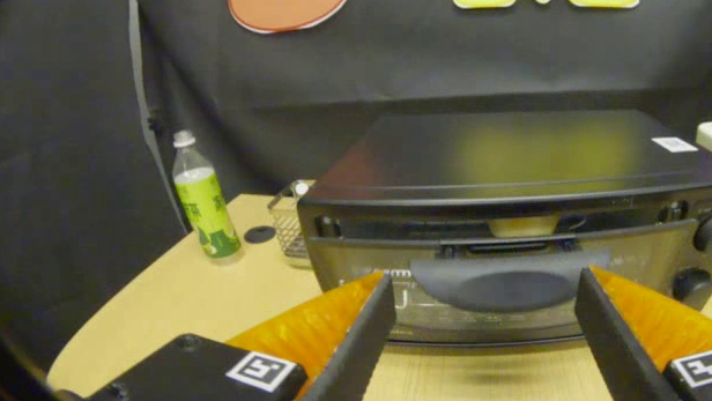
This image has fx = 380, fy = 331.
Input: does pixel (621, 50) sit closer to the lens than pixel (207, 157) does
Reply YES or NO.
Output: YES
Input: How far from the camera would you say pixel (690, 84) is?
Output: around 44.5 centimeters
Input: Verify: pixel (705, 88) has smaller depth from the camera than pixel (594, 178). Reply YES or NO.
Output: NO
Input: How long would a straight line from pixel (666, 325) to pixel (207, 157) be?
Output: around 82.5 centimeters
